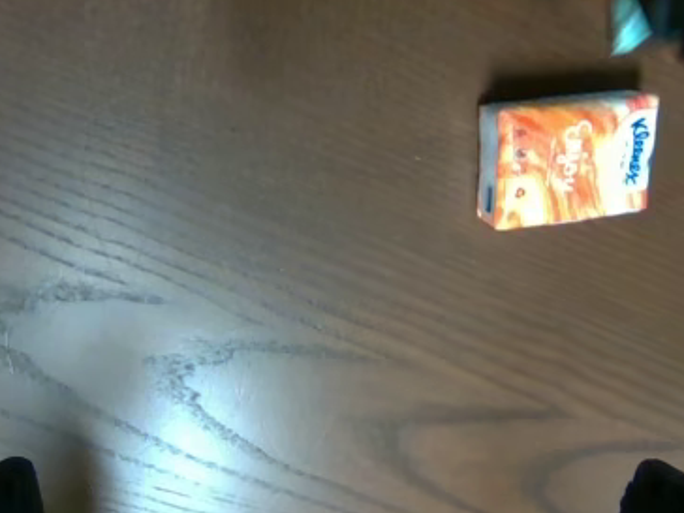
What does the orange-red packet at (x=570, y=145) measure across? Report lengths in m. 0.053 metres
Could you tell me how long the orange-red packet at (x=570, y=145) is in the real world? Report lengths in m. 0.076 metres
